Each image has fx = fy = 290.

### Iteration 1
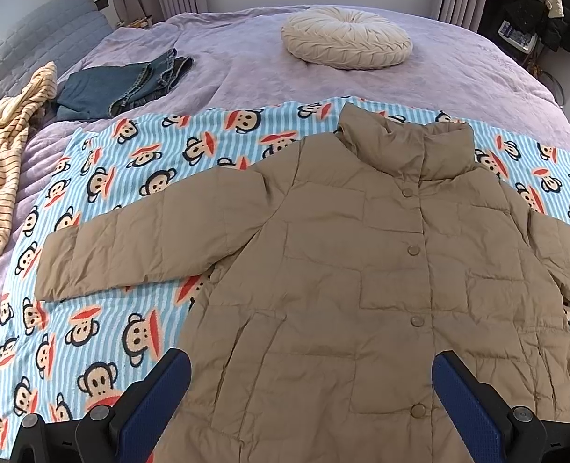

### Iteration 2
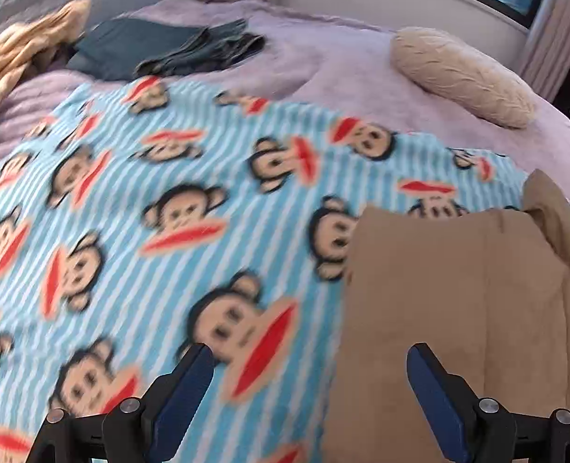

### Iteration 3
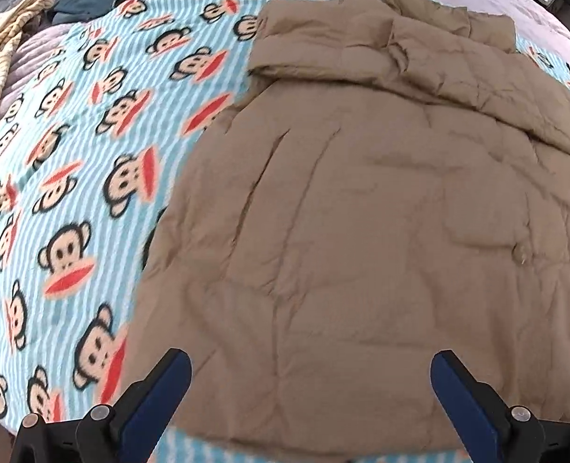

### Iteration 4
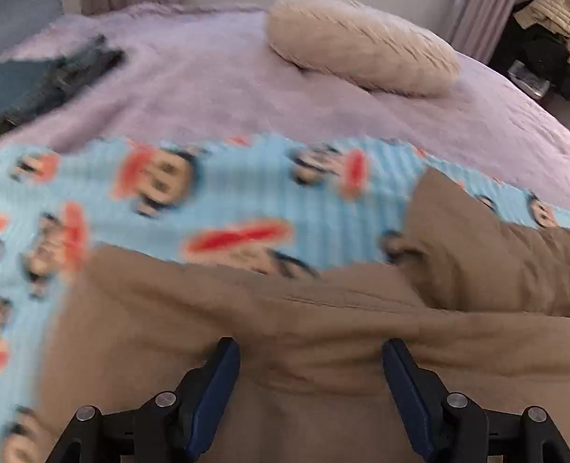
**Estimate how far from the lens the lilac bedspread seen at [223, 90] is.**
335 mm

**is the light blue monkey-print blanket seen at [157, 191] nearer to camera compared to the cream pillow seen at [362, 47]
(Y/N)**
Y

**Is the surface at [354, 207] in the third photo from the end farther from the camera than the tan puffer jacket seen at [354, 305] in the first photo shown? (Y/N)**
N

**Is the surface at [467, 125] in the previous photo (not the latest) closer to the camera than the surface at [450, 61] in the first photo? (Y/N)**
Y

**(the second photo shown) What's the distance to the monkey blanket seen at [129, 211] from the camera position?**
234 mm

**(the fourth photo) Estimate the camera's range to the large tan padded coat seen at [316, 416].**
95 mm

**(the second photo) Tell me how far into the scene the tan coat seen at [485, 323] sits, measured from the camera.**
139 mm

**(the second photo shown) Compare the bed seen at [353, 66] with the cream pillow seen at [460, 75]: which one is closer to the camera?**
the cream pillow

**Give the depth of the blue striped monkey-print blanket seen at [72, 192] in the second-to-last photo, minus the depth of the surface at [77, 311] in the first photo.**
-110 mm

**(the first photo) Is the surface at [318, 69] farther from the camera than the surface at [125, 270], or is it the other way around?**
the surface at [318, 69]

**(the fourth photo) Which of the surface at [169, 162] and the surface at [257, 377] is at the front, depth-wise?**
the surface at [257, 377]

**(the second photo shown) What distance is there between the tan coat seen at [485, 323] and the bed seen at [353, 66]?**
544 mm

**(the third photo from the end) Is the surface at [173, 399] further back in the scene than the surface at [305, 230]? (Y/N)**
N

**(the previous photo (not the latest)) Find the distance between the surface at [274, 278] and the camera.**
182 mm

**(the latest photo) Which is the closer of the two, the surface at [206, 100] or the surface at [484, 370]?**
the surface at [484, 370]

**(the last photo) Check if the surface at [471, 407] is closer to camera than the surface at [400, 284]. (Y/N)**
Y

